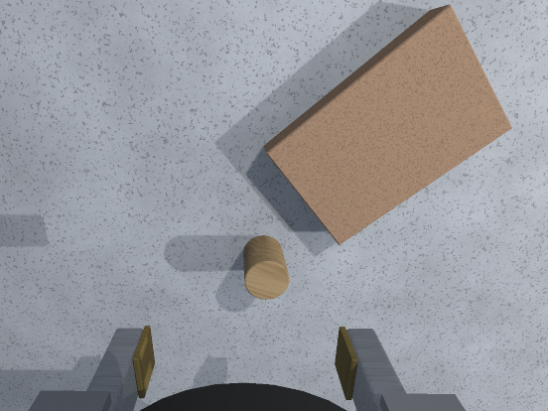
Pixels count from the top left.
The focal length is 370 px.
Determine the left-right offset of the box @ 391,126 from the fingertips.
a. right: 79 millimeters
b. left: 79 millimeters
a. right: 79 millimeters
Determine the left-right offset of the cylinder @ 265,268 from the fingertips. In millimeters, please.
right: 13 millimeters
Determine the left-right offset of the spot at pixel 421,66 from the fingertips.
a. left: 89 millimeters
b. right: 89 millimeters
b. right: 89 millimeters
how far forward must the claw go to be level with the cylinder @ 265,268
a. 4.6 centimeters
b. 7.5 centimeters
b. 7.5 centimeters
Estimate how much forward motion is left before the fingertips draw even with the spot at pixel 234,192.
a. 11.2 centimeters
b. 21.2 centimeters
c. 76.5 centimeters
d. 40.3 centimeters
a. 11.2 centimeters
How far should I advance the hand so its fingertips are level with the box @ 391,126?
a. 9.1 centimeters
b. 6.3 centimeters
a. 9.1 centimeters
